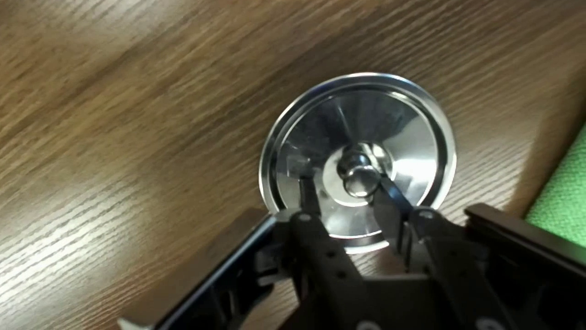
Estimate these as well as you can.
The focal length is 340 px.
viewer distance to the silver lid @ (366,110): 6.1 in
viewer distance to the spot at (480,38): 5.8 in
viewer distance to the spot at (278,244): 4.7 in
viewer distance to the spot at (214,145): 6.4 in
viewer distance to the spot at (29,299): 7.8 in
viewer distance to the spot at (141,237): 7.2 in
